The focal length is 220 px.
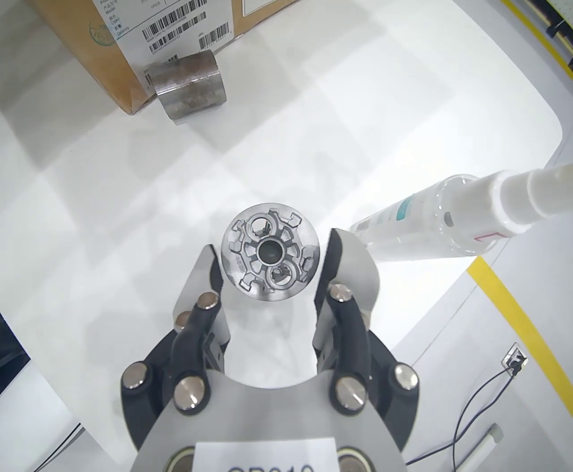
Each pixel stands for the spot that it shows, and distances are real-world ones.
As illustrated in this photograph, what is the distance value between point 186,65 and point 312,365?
0.258 metres

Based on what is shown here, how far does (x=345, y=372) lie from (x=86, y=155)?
249 mm

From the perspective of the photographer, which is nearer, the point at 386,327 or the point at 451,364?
the point at 386,327

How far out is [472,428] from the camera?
75.3 cm

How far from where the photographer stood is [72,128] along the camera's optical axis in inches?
7.13

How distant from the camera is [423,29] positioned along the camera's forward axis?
0.215 meters

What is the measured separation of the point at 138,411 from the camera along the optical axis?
0.203ft

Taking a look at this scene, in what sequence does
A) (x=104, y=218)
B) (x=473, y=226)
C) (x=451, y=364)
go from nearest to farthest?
(x=473, y=226) → (x=104, y=218) → (x=451, y=364)

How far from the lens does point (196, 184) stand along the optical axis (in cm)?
18.4

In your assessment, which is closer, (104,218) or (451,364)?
(104,218)

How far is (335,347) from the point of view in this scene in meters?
0.073

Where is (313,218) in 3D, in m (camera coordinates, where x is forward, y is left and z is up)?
(0.188, -0.029, 0.017)

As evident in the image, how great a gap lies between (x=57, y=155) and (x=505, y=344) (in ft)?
4.423

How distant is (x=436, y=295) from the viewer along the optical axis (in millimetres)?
189

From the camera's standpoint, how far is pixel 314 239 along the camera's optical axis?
0.119m

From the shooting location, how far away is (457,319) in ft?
2.568

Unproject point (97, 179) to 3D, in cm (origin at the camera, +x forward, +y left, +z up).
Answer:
(17.9, 15.7, 5.3)

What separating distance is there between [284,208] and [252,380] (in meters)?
0.140

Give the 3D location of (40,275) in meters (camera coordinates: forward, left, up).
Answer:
(0.170, 0.199, -0.029)

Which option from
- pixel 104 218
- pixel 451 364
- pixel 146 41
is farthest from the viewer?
pixel 451 364

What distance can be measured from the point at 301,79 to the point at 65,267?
0.268 m

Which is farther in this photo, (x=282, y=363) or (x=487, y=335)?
(x=487, y=335)

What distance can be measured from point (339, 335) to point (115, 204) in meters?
0.201
